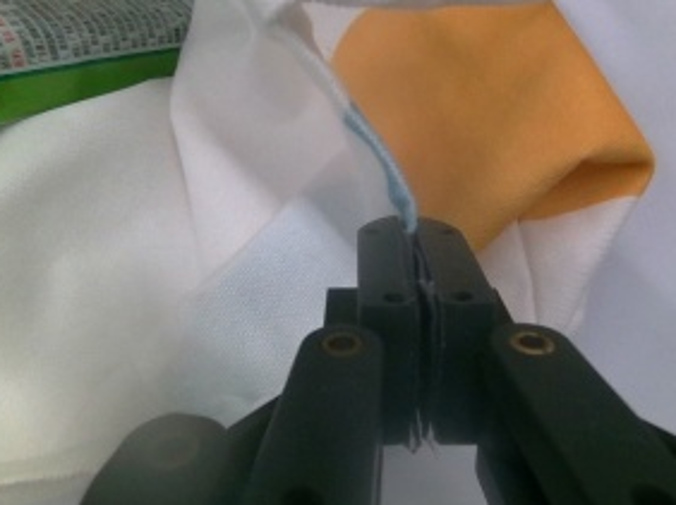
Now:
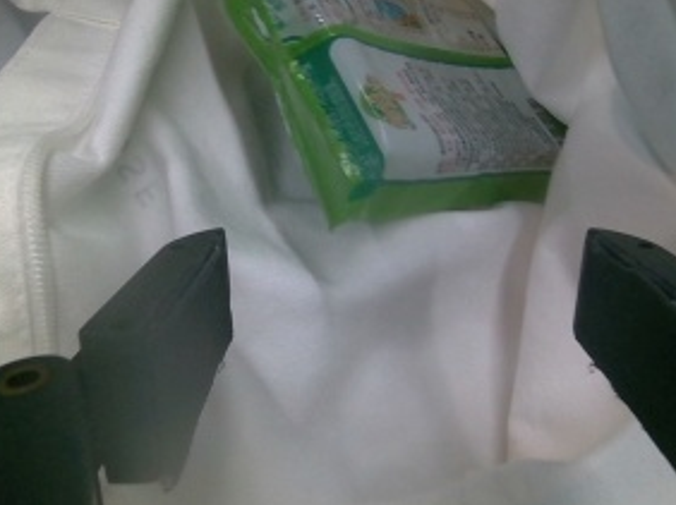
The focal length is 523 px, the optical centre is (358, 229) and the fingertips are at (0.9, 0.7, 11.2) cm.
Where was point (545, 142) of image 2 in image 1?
[180, 15]
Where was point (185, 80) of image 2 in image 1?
out of view
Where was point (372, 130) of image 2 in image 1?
out of view
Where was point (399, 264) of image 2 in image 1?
[8, 173]
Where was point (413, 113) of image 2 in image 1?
out of view
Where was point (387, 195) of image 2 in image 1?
out of view
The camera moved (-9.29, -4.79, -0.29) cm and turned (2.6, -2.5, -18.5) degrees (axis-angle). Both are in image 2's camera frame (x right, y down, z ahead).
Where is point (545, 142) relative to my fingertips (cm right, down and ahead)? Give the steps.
Match in image 1: (180, 15)
Lens distortion: small
With the camera's turn undone = (180, 15) rotated by (-2.6, 2.5, 18.5) degrees = (278, 4)
Disparity in x = 278 - 545 = -267 px
Pixels from centre = 278 - 358 = -80 px
Depth = (focal length * move right - pixels from centre * move ahead) / disparity = (523 * (-9.29) - (-80) * (-0.29)) / (-267) = (-4858.67 - 23.2) / (-267) = -4881.87 / (-267) = 18.3 cm
Right of the camera = (x - centre x) * depth / focal length = (545 - 358) * 18.3 / 523 = 6.5 cm
Down from the camera = (y - centre y) * depth / focal length = (142 - 229) * 18.3 / 523 = -3.0 cm
From the fingertips = (right, down, depth) - fingertips = (6.5, -3.0, 18.3) - (0.9, 0.7, 11.2) = (5.6, -3.7, 7.1) cm
If I closed now, would that point be between the fingertips? no
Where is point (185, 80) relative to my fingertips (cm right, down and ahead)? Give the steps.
Match in image 1: out of view, so can't triangulate
Estimated depth: about 16.3 cm
Right of the camera = (x - centre x) * depth / focal length = (185 - 358) * 16.3 / 523 = -5.4 cm
Down from the camera = (y - centre y) * depth / focal length = (80 - 229) * 16.3 / 523 = -4.6 cm
From the fingertips = (right, down, depth) - fingertips = (-5.4, -4.6, 16.3) - (0.9, 0.7, 11.2) = (-6.3, -5.3, 5.1) cm
If I closed now, would that point be between the fingertips? no
